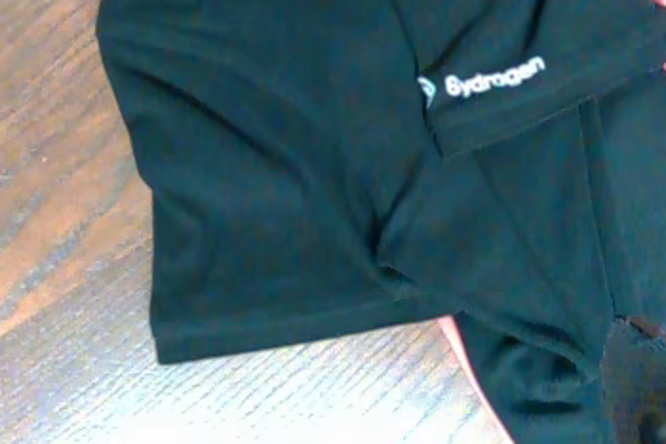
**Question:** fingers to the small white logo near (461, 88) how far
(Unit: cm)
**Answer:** around 23.1 cm

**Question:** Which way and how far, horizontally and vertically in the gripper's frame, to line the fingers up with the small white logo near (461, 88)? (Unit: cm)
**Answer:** right by 8.1 cm, then down by 2.9 cm

